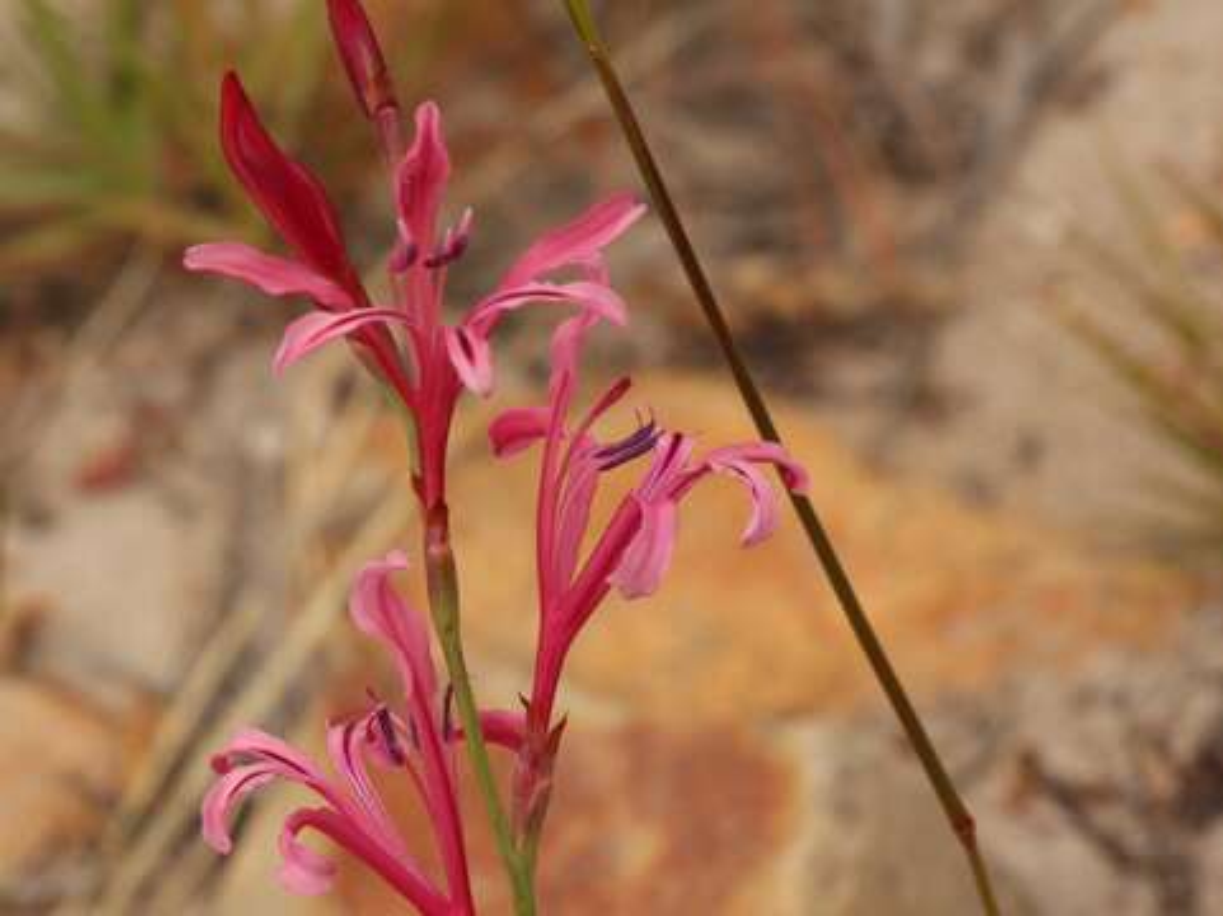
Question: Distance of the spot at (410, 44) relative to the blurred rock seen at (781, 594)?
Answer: roughly 21 centimeters

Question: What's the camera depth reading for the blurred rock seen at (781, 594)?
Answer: roughly 66 centimeters

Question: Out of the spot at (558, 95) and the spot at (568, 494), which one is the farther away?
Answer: the spot at (558, 95)

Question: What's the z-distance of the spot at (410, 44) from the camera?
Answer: roughly 81 centimeters

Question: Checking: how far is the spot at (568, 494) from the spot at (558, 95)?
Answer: roughly 54 centimeters

